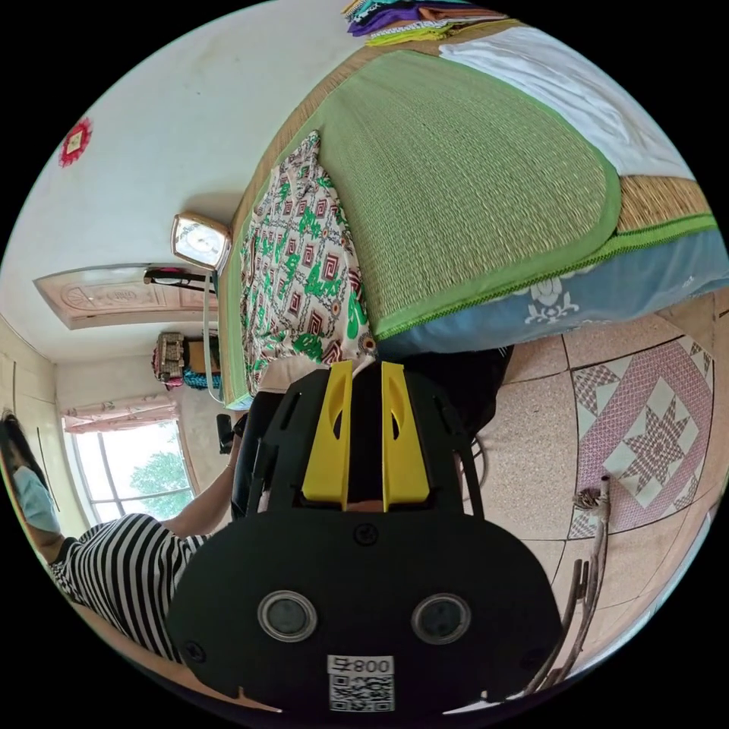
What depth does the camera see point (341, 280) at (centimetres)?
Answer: 29.9 centimetres
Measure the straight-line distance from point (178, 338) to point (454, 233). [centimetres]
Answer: 313.1 centimetres
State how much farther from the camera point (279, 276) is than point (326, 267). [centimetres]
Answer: 13.6 centimetres
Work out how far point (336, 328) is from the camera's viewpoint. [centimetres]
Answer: 30.8 centimetres
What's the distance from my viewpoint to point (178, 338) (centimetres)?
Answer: 207.4 centimetres
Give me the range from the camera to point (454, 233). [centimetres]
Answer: 17.5 centimetres
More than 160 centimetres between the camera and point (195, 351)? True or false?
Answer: True
